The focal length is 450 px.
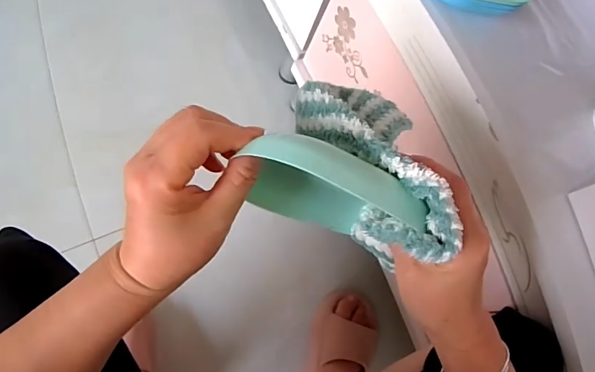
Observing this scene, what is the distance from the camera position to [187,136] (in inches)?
8.41

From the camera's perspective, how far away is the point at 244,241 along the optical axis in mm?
751

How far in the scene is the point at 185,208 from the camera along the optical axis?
22.0 centimetres

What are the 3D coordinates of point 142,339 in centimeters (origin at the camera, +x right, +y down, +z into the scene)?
(-22.3, 21.9, 58.4)

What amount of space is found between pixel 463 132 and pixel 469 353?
8.77 inches

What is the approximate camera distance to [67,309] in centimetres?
22.9

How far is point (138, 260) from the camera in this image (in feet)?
0.760

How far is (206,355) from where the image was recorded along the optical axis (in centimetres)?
63.7

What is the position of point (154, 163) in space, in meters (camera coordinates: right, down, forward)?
(-0.071, -0.012, 0.212)

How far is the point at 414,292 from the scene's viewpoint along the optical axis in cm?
25.6

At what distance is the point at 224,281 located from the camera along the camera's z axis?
70.4 cm

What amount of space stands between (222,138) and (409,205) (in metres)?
0.102

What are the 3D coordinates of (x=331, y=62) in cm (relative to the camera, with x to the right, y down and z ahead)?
(4.7, -17.0, 59.3)

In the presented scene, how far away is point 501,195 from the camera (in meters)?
0.378
